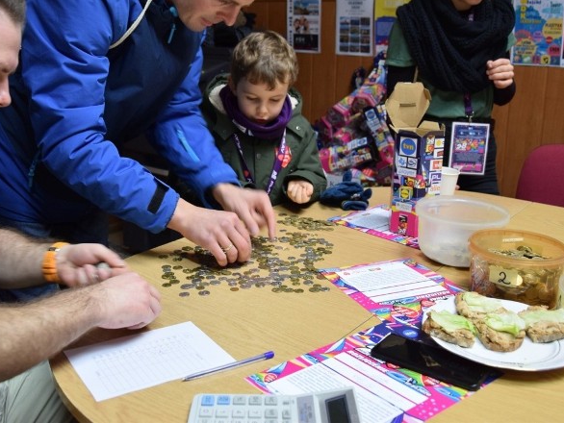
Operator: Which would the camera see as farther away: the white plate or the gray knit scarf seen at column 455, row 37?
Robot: The gray knit scarf.
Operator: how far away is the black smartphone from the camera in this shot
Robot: 1.23 m.
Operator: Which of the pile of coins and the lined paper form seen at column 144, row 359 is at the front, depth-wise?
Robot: The lined paper form.
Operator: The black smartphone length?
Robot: 0.17 m.
